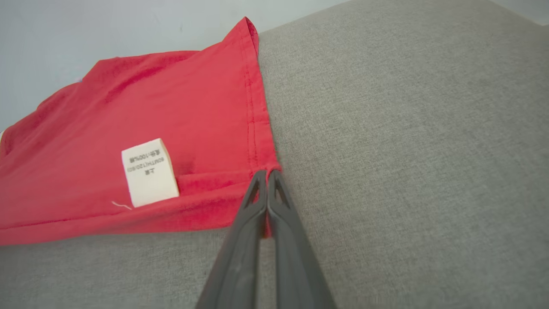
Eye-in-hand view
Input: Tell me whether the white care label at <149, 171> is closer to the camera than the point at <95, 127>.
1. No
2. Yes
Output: 2. Yes
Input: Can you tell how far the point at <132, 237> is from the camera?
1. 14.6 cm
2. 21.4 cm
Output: 1. 14.6 cm
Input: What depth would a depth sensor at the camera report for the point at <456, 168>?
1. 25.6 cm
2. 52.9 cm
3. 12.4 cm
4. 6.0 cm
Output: 3. 12.4 cm
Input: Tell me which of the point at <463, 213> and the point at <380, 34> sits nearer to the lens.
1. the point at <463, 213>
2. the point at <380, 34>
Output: 1. the point at <463, 213>
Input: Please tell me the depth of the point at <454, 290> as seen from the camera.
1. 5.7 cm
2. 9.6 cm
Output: 2. 9.6 cm
